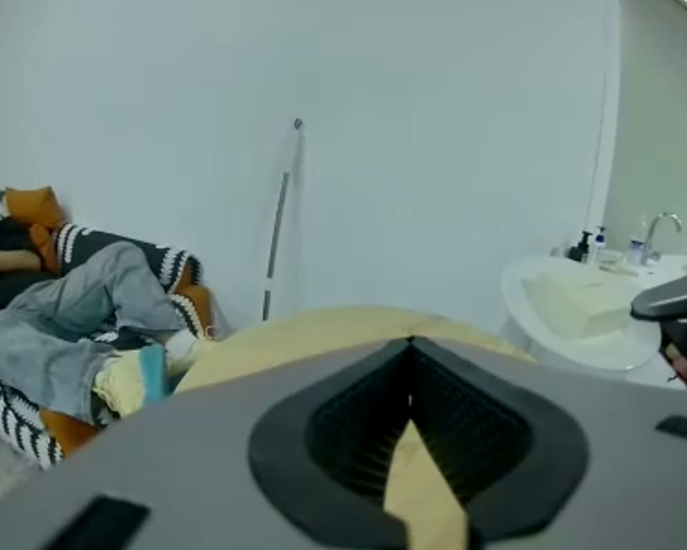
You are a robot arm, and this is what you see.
Query: Between the spot at pixel (276, 289) and the spot at pixel (654, 62), what's the distance? Give it in cm.
Result: 207.5
Query: What's the spatial distance between the spot at pixel (589, 260) and the spot at pixel (630, 154)? Give it in cm.
Result: 63.4
Query: Is the spot at pixel (276, 289) less than 200 centimetres away from where the picture was taken? (yes/no)
Result: yes
Query: Where along the depth axis is the spot at pixel (423, 326), counting from the camera? Give it in cm.
Result: 59.6
